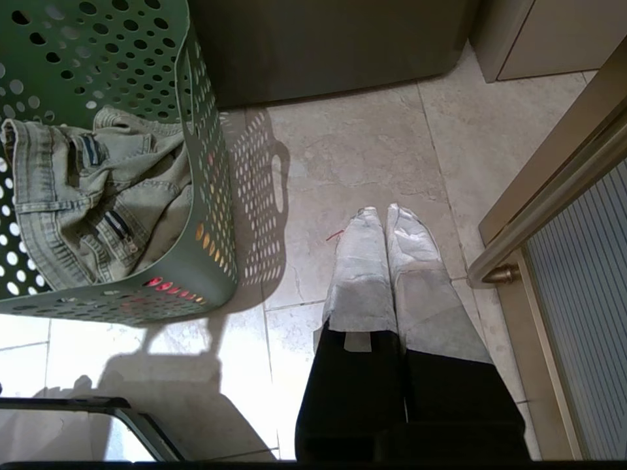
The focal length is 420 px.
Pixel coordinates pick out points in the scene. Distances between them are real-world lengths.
Q1. What's the spatial distance between the spot at 67,218 and the spot at 74,324? Answer in a sentence.
A1. The spot at 74,324 lies at a distance from the spot at 67,218 of about 0.217 m.

Q2. What's the spatial distance between the spot at 263,59 and the spot at 0,77? Answer in a sentence.
A2. The spot at 0,77 lies at a distance from the spot at 263,59 of about 0.346 m.

Q3. What's the spatial distance between the spot at 67,156 and the spot at 404,78? Answer in a sentence.
A3. The spot at 404,78 lies at a distance from the spot at 67,156 of about 0.557 m.

Q4. Along the optical axis, what's the offset from the spot at 67,156 to the spot at 74,324? Answer in a sentence.
A4. From the viewpoint, the spot at 74,324 is farther than the spot at 67,156 by approximately 0.109 m.

